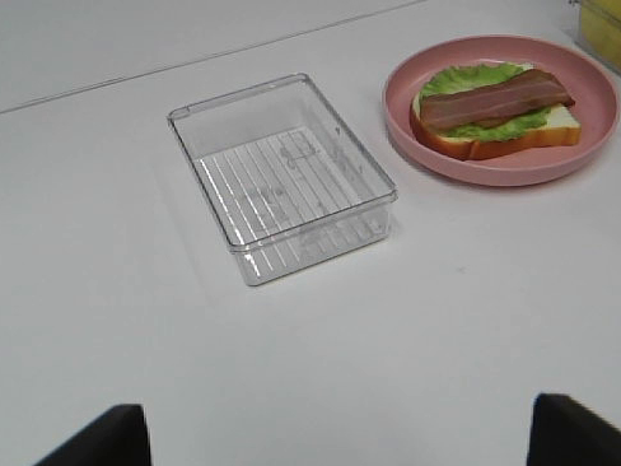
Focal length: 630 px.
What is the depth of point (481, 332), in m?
0.44
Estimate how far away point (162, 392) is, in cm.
41.8
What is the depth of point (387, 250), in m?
0.49
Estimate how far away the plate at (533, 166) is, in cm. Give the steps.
True size: about 20.4 cm
Edge pixels: (384, 110), (619, 110)
Apparent size = 619 - 384 = 235 px
Depth = focal length * true size / apparent size = 630 * 20.4 / 235 = 54.7 cm
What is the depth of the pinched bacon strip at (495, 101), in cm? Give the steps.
True size: about 12.9 cm
Edge pixels: (423, 121), (560, 84)
Apparent size = sqrt((560 - 423)^2 + (121 - 84)^2) = 142 px
Depth = focal length * true size / apparent size = 630 * 12.9 / 142 = 57.2 cm
